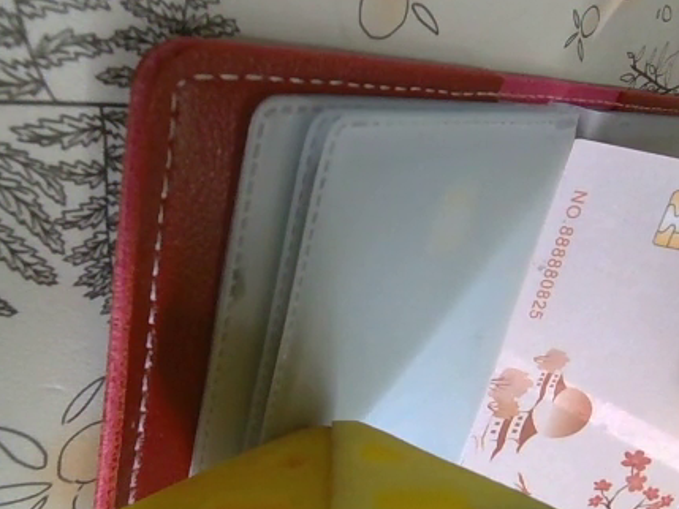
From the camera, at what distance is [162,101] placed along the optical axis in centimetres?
5.8

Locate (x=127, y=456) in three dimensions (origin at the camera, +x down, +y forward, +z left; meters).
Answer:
(0.025, 0.075, 0.026)

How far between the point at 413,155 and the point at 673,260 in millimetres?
64

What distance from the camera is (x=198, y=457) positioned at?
8.2cm

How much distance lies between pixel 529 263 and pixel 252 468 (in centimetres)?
6.6

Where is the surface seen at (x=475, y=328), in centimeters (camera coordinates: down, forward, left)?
(1.3, 11.3, -2.5)

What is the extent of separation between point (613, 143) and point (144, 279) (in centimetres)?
10.0

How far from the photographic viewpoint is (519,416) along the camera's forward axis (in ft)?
0.43

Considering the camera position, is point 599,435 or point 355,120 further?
point 599,435

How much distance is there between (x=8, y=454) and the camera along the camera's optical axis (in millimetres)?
70

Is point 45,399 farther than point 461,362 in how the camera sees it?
No

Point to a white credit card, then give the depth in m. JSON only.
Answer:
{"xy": [648, 324], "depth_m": 0.121}

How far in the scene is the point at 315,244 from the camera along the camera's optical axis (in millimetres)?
75

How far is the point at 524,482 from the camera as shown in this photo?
0.448 ft

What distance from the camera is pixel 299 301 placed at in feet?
0.26

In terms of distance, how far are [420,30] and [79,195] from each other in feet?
0.16

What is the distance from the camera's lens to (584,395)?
0.418 feet

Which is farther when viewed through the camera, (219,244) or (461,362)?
(461,362)
